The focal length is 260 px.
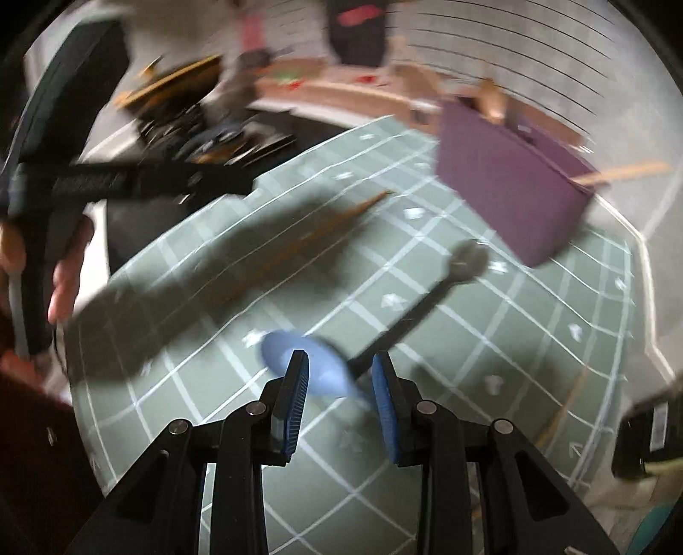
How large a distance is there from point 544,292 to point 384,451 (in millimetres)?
200

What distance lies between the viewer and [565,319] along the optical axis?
0.572 ft

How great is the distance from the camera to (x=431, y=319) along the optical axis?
189mm

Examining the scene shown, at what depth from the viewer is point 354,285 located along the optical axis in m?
0.210

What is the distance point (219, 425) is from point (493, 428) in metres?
0.088

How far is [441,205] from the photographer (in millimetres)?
260

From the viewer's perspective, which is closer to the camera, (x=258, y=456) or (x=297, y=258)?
(x=258, y=456)

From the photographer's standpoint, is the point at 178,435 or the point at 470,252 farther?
the point at 470,252

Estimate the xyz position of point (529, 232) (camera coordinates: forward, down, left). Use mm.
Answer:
(190, -52, -173)

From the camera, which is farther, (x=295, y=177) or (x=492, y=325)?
(x=295, y=177)

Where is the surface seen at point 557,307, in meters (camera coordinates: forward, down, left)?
(0.183, 0.016, -0.202)

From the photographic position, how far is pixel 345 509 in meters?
0.118

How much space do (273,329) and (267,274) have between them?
5.4cm

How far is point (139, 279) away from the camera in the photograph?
222 mm

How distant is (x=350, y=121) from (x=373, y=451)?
1.597 ft

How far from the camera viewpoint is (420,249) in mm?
227

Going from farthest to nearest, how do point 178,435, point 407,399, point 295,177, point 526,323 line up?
point 295,177
point 526,323
point 407,399
point 178,435

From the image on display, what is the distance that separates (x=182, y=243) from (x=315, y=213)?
15.0 cm

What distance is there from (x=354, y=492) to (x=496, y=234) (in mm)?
261

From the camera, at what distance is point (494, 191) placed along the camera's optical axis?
211 millimetres

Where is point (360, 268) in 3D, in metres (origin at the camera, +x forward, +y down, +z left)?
(0.220, -0.018, -0.017)

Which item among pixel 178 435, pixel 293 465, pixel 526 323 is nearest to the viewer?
pixel 178 435

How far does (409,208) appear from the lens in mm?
257
